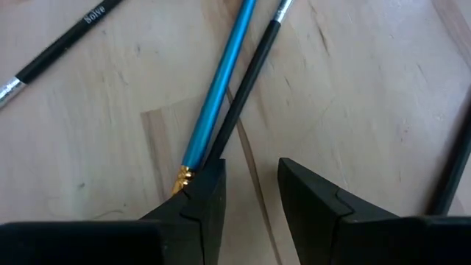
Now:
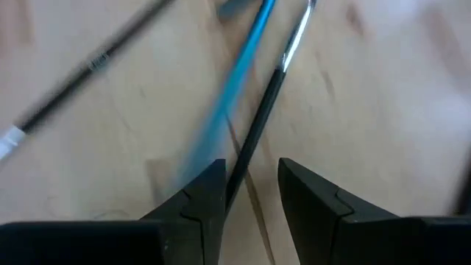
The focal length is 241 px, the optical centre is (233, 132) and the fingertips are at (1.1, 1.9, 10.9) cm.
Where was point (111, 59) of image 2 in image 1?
[108, 13]
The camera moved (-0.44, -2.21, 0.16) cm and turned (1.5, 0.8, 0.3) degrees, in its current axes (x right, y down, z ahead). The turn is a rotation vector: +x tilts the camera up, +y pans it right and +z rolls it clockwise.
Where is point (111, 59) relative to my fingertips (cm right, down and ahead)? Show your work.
Match in image 1: (108, 13)
Lens distortion: small
With the camera's turn undone = (108, 13) rotated by (-1.5, -0.8, -0.3) degrees = (105, 21)
Disparity in y = 21 - 59 = -38 px
Pixels from centre = 21 - 132 = -111 px
Depth = (focal length * move down - pixels from centre * move ahead) / disparity = (241 * (-2.21) - (-111) * 0.16) / (-38) = (-532.61 - (-17.76)) / (-38) = -514.85 / (-38) = 13.5 cm
Right of the camera = (x - centre x) * depth / focal length = (111 - 233) * 13.5 / 241 = -6.8 cm
Down from the camera = (y - centre y) * depth / focal length = (59 - 132) * 13.5 / 241 = -4.1 cm
Offset = (right, down, depth) - fingertips = (-6.8, -4.1, 13.5) - (1.1, 1.9, 10.9) = (-7.9, -6.0, 2.6) cm
Between the fingers? no
